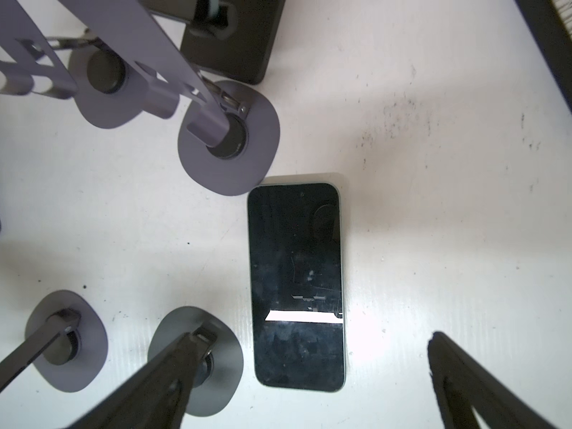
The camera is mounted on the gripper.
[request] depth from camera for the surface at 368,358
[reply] Around 18.2 centimeters.
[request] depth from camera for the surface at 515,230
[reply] Around 15.6 centimeters.
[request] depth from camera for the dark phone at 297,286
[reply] Around 19.1 centimeters.
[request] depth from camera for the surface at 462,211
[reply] Around 16.4 centimeters.
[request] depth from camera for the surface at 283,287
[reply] Around 19.4 centimeters.
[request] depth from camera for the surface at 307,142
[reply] Around 18.9 centimeters.
